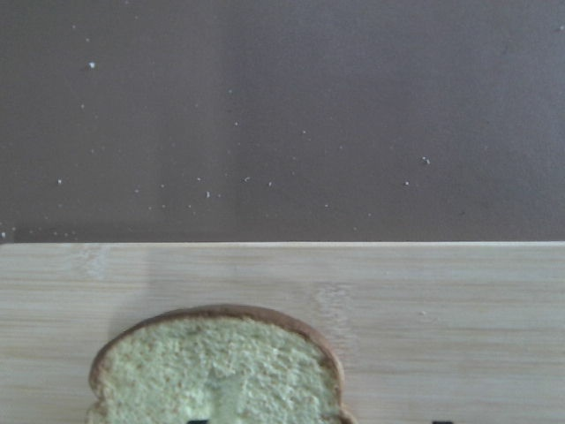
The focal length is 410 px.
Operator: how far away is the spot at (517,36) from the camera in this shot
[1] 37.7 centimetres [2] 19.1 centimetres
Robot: [2] 19.1 centimetres
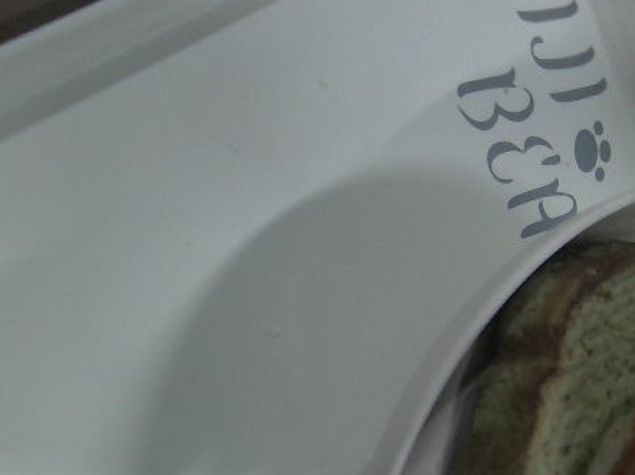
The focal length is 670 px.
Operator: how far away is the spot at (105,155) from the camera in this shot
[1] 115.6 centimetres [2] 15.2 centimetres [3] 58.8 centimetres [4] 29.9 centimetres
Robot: [2] 15.2 centimetres
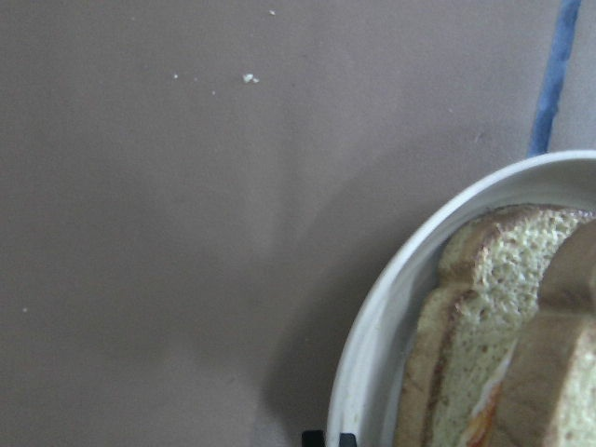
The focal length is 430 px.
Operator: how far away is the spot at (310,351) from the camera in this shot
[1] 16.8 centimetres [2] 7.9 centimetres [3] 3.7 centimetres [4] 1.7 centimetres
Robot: [1] 16.8 centimetres
